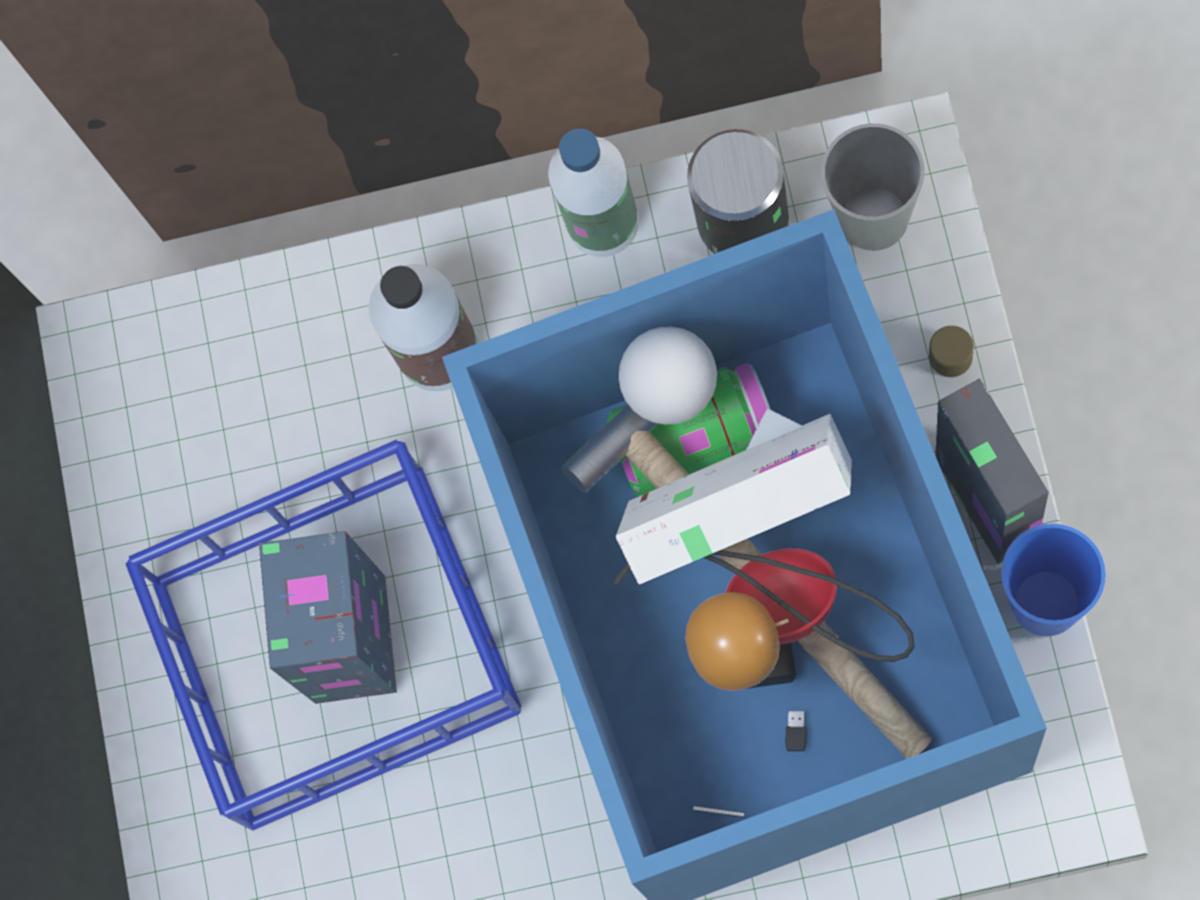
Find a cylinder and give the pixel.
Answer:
(951,351)

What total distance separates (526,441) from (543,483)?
0.122 feet

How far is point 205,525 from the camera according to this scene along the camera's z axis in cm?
206.6

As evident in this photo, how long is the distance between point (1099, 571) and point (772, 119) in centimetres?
103.1

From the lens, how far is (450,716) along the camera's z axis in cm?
200.8

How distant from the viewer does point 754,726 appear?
2068 millimetres

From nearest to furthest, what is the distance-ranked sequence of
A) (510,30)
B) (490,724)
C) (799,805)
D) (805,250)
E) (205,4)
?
(799,805) → (805,250) → (490,724) → (205,4) → (510,30)

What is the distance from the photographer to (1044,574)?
207.2 centimetres

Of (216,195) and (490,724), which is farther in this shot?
(216,195)

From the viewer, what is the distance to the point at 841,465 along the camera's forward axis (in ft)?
6.17

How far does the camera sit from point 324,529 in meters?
2.15

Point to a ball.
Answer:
(667, 375)

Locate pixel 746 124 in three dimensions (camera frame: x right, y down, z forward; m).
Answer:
(0.156, -0.347, 2.887)

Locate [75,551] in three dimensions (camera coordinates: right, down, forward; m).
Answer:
(-0.420, 0.081, 2.165)

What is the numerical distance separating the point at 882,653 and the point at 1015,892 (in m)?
0.67

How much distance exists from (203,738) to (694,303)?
0.49m

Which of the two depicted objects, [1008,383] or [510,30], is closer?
[1008,383]

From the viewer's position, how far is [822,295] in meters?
2.07

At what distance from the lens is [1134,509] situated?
2.74 metres
